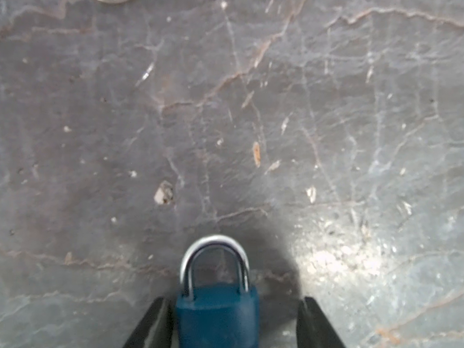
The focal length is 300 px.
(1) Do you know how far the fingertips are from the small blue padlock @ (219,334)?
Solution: 0.8 cm
